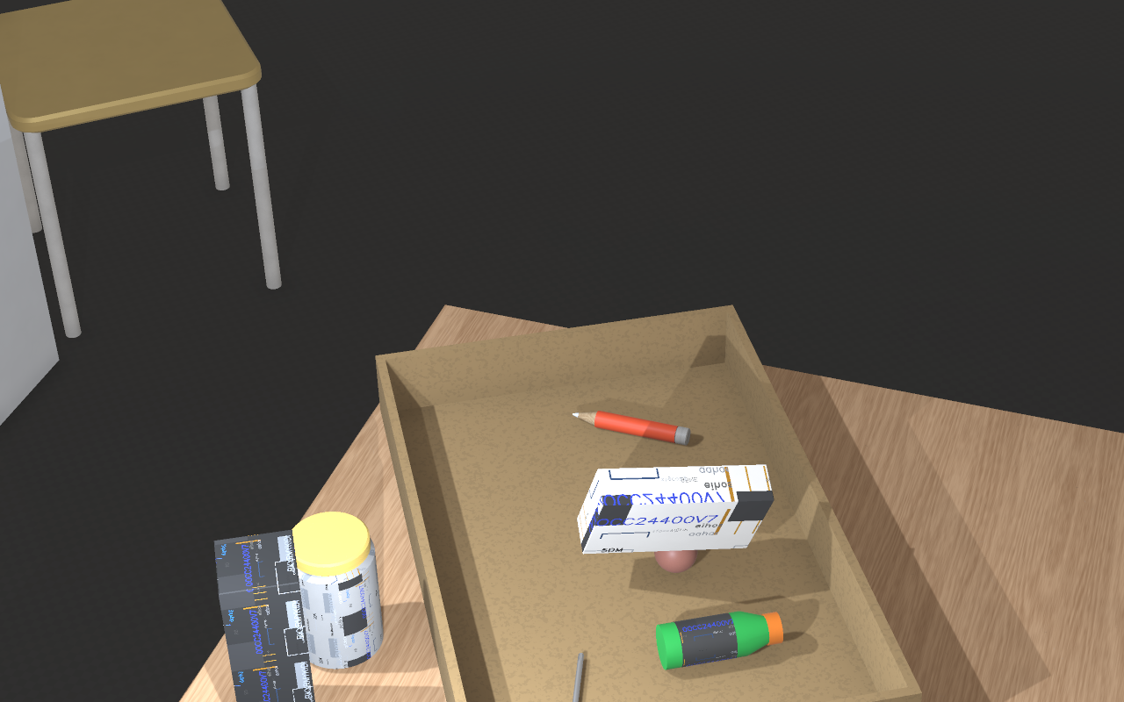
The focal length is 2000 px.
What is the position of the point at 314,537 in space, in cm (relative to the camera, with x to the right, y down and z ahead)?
(-22.7, 17.1, 183.4)

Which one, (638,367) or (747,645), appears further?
(638,367)

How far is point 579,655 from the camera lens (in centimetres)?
187.7

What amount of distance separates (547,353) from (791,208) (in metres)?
1.84

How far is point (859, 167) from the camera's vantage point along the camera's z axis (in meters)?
4.06

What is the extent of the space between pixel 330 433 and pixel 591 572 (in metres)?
1.49

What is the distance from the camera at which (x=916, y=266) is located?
3.77 metres

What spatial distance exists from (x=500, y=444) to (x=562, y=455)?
0.07 metres

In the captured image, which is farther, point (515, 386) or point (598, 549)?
point (515, 386)

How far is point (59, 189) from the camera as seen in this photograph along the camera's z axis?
4.05 metres

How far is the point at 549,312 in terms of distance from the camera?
3.68 meters

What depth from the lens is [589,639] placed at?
1907 mm

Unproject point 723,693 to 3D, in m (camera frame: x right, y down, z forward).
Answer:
(0.149, 0.317, 1.847)

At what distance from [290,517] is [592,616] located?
1389mm

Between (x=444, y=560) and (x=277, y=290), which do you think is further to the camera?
(x=277, y=290)

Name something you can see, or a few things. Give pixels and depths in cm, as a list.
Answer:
- box (263, 618): 171.4 cm
- marker (637, 426): 213.8 cm

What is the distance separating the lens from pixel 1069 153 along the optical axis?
4090 mm

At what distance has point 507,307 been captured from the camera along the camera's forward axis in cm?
369.4
